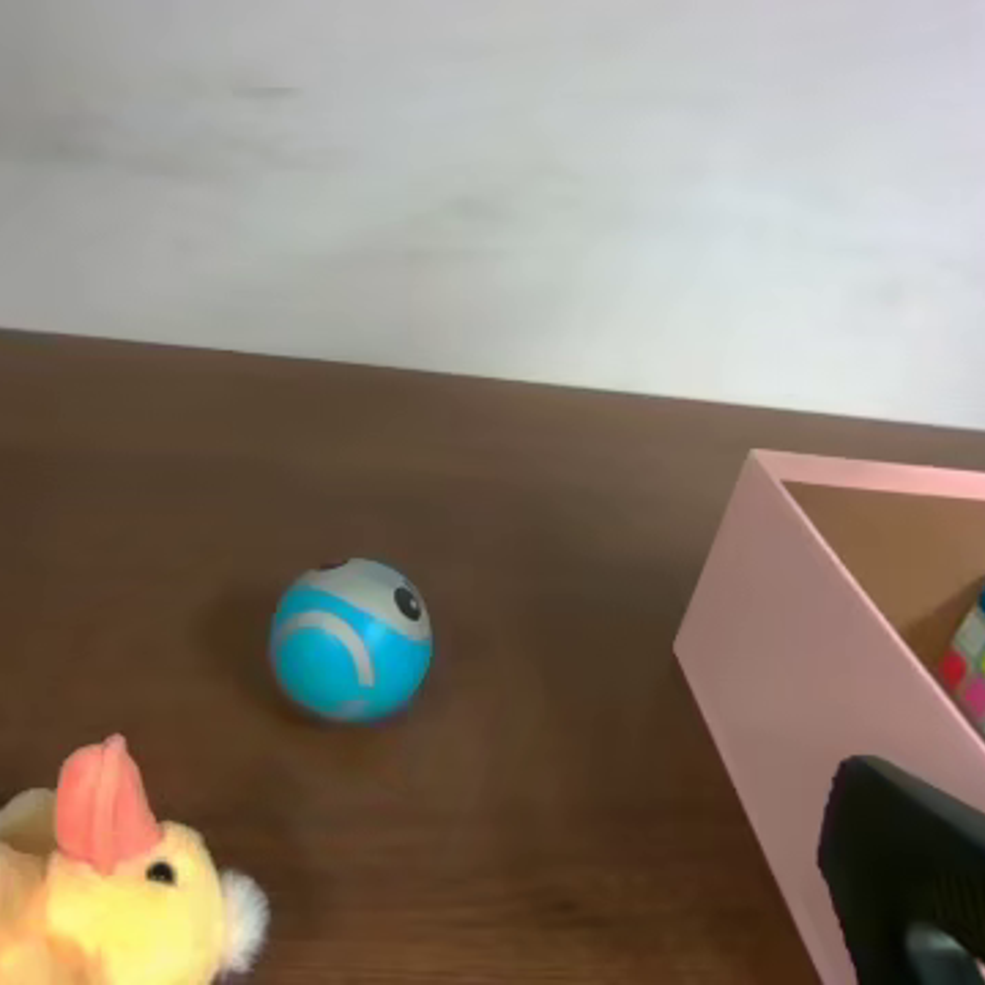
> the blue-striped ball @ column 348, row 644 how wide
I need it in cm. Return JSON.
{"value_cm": 5.5}
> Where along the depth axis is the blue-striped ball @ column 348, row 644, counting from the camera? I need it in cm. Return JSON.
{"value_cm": 29.7}
